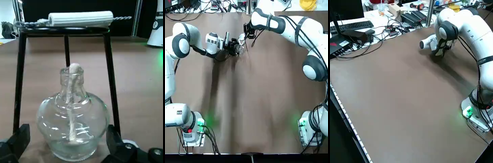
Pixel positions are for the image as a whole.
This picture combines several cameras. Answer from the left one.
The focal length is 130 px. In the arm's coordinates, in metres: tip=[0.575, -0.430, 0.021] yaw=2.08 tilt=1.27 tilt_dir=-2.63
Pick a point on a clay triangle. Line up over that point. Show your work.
Clay triangle: at (81, 18)
Going straight down, the gripper lands at: (69, 126)
Offset right in the image ≈ 0.015 m
Offset up in the image ≈ -0.006 m (measured parallel to the ground, though from here the point appears above the landing spot)
Image right, in the arm's axes = (cos(yaw), sin(yaw)) = (cos(2.08), sin(2.08)) = (-0.487, 0.873)
Image up, in the arm's axes = (-sin(yaw), cos(yaw)) = (-0.873, -0.487)
Move = offset right · image right + offset up · image up = 0.015 · (-0.487, 0.873) + (-0.006) · (-0.873, -0.487) = (-0.002, 0.016) m
New position = tip + move = (0.575, -0.430) + (-0.002, 0.016) = (0.573, -0.414) m
Length of the move = √((-0.002)² + 0.016²) = 0.016 m
Lined up before moving (within 0.02 m)? 0.016 < 0.02, so yes
